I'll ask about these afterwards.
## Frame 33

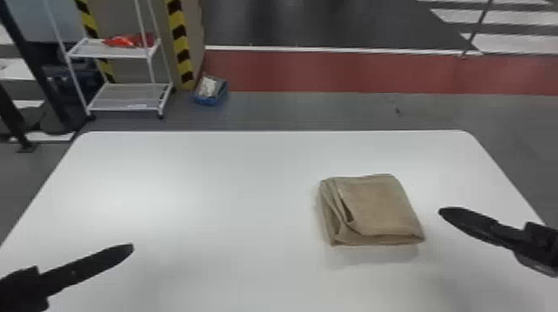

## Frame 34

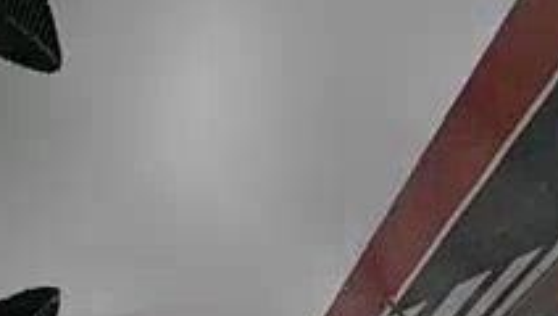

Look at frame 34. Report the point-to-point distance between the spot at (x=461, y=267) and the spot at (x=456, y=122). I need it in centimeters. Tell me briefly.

About 193 cm, straight-line.

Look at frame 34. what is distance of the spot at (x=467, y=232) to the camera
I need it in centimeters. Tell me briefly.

Somewhere near 371 cm.

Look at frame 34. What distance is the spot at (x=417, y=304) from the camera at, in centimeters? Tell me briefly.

Close to 415 cm.

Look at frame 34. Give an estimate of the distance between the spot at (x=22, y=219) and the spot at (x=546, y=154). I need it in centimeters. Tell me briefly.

Around 375 cm.

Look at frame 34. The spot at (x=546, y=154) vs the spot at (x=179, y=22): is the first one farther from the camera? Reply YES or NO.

YES

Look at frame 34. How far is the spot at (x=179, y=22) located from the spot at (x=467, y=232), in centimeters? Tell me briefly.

Around 366 cm.

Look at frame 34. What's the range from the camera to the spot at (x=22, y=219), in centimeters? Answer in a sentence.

I'd say 36 cm.

